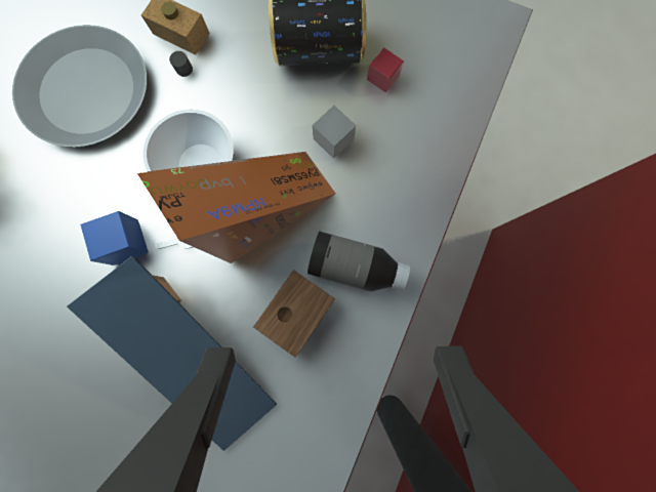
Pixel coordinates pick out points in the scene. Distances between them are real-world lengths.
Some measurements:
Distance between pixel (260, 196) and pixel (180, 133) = 0.159 metres
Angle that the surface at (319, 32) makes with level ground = 43 deg
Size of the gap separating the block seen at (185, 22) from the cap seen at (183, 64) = 0.013 metres
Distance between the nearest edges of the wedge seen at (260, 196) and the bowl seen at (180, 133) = 0.008 metres
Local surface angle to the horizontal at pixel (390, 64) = 0 deg
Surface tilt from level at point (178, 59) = 1 deg
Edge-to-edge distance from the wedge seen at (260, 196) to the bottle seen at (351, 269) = 0.032 metres
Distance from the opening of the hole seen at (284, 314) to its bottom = 0.008 metres
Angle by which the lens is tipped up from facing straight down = 9 deg
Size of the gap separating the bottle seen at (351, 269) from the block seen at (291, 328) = 0.005 metres
